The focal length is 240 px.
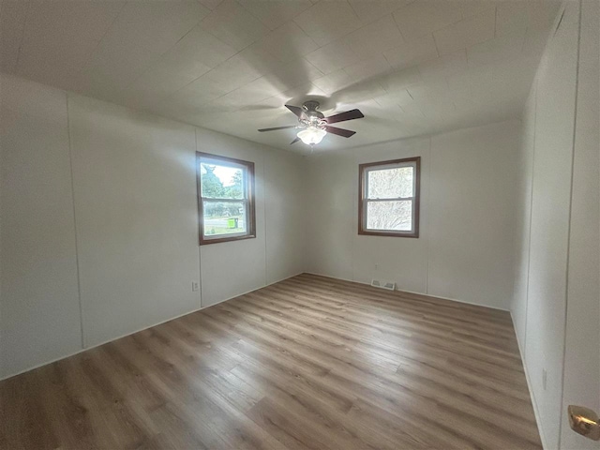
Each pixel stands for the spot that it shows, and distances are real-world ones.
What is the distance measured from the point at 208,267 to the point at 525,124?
4189mm

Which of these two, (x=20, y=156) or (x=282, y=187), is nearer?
(x=20, y=156)

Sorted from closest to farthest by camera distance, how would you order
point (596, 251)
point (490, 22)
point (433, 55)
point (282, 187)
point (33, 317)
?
point (596, 251)
point (490, 22)
point (433, 55)
point (33, 317)
point (282, 187)

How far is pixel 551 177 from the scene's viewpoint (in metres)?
1.37

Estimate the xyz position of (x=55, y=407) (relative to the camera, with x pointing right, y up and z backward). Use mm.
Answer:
(-1746, -1303, -1698)

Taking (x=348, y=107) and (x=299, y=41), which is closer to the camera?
(x=299, y=41)

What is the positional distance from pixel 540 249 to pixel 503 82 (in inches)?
60.2

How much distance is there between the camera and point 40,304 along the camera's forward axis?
214cm

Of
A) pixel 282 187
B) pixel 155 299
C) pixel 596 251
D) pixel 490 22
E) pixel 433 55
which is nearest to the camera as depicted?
pixel 596 251

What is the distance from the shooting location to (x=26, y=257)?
205cm

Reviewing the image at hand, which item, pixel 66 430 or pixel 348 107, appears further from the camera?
pixel 348 107

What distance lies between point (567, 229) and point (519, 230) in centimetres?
187

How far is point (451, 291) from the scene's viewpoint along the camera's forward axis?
11.7 ft

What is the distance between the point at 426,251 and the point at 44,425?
4371 millimetres

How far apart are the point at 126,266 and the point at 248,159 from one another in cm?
230

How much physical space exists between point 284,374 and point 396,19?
104 inches

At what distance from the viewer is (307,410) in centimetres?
164

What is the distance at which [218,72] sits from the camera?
6.37 feet

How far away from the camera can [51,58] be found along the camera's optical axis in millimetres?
1767

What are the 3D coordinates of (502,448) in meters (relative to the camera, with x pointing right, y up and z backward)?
(1.15, -1.27, -1.35)

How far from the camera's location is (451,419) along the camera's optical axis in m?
1.55

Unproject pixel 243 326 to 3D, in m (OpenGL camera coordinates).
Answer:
(-0.68, -1.22, -2.85)

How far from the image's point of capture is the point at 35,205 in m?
2.09
